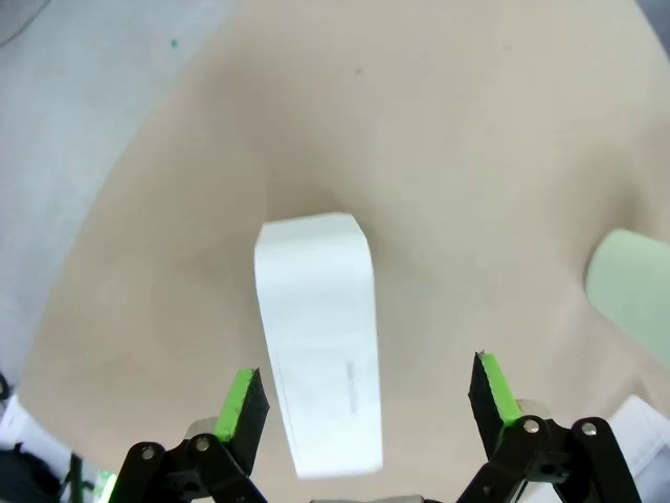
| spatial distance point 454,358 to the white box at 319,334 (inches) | 5.6 |
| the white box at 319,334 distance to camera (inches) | 6.1 |
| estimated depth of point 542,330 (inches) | 10.2 |
